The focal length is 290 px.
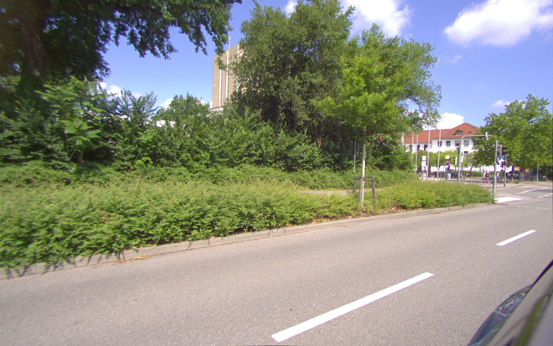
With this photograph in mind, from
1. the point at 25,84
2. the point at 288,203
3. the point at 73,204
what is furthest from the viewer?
the point at 25,84

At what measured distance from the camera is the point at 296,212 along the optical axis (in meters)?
6.97

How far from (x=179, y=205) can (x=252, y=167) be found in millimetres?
8431

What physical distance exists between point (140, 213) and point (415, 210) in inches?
352

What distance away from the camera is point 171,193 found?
19.5ft

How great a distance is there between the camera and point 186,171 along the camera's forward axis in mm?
12022

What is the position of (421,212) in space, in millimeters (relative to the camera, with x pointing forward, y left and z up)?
(10091, -5261, -1462)

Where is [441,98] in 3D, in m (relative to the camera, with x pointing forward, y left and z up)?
(29.45, -17.41, 7.09)

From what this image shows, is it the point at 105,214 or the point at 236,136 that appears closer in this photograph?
the point at 105,214

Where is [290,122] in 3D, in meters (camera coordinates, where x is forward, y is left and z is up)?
(18.93, -1.18, 2.98)

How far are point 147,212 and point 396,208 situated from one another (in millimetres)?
8312

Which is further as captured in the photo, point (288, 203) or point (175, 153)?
point (175, 153)

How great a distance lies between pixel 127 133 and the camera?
35.8 ft

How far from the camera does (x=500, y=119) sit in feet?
139

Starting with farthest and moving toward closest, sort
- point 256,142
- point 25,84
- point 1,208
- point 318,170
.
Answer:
point 318,170 → point 256,142 → point 25,84 → point 1,208

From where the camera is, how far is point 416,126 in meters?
31.8

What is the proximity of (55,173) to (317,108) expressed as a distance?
28.9 feet

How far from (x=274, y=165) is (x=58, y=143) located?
30.6ft

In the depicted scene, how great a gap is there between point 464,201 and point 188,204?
1199cm

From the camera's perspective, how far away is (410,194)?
34.8ft

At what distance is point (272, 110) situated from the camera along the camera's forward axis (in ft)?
61.5

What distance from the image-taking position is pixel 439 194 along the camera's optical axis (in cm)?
1149

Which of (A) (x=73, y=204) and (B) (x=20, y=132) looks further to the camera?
(B) (x=20, y=132)
